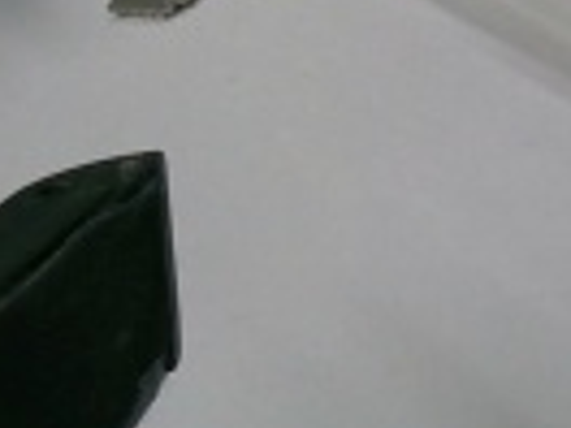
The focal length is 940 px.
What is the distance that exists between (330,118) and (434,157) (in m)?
0.034

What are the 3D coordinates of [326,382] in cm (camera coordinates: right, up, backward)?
(0.9, -3.2, -19.0)

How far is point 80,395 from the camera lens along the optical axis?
7.3 cm

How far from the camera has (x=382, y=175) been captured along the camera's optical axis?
0.707 feet

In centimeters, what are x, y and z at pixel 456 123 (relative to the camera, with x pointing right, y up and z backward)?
(3.9, 2.1, -21.4)

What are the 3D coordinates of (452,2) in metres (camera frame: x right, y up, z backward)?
(0.043, 0.055, -0.240)

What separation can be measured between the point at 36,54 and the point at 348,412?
0.178 meters

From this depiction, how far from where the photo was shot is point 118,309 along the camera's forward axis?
77 mm

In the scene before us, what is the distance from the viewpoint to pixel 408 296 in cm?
19.2

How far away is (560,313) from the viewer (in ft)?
0.568

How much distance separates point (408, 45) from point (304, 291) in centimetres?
7.2

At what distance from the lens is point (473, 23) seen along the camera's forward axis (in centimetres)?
23.1

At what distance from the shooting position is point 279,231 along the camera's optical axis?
22.0 centimetres

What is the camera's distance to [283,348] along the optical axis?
7.86 inches

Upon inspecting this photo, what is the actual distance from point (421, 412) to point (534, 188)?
0.052 metres

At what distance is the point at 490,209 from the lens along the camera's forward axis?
0.639 feet
